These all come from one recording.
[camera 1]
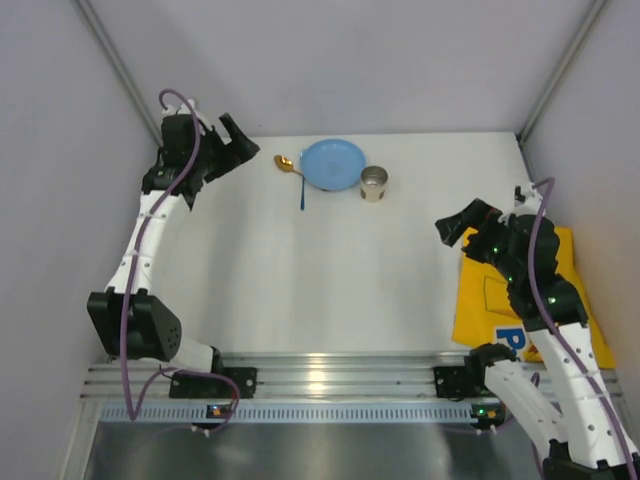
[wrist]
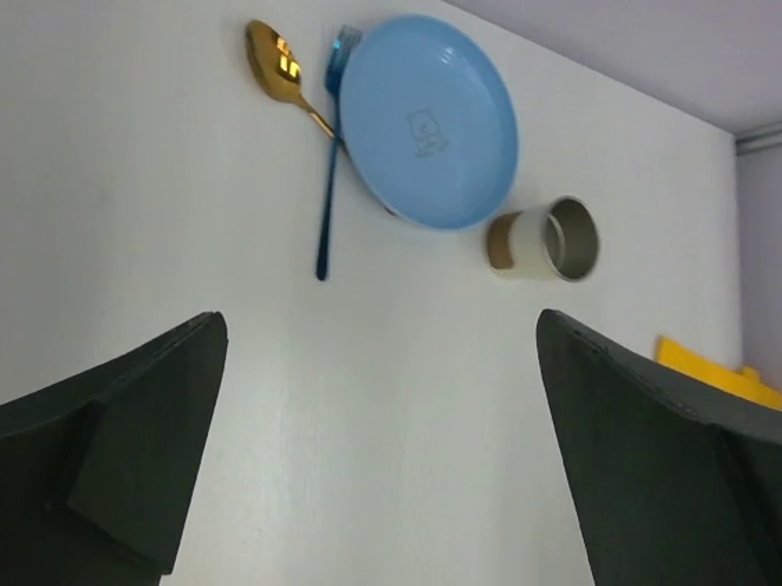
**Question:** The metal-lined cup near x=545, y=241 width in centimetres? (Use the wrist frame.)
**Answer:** 6.6 cm.

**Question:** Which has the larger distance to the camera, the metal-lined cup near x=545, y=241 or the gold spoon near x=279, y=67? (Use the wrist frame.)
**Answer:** The metal-lined cup.

